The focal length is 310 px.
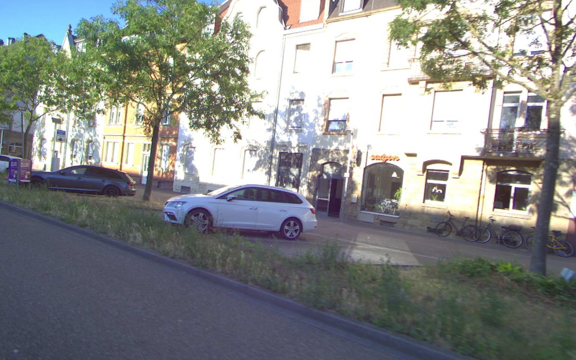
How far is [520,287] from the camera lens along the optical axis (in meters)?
5.62

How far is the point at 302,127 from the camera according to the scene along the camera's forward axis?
19377 millimetres

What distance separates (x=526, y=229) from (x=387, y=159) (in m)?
6.57

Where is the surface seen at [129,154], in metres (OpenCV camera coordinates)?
(-14.59, -2.27, 28.90)

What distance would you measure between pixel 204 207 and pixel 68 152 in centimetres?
3451

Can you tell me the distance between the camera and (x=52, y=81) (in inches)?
723

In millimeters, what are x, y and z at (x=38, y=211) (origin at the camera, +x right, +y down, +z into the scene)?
(-6725, 824, 8384)

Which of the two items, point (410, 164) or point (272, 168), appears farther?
point (272, 168)

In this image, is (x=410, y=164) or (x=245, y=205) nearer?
(x=245, y=205)

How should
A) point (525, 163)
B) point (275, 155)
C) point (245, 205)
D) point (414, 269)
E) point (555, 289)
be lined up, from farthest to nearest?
point (275, 155) → point (525, 163) → point (245, 205) → point (414, 269) → point (555, 289)

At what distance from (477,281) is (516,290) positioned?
62cm

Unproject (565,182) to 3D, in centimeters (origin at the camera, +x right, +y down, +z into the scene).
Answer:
(1129, 9, 1286)

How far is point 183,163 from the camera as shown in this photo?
24810 millimetres

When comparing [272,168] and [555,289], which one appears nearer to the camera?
[555,289]

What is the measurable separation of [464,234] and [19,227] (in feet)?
51.4

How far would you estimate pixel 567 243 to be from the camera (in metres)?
12.4

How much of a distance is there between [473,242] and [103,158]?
103 ft

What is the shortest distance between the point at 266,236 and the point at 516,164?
464 inches

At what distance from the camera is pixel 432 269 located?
6.73 metres

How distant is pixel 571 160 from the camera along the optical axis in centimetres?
1281

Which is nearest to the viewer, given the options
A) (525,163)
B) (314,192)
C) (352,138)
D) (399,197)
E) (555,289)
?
(555,289)

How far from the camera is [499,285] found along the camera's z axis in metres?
5.82

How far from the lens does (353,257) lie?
7.47 meters
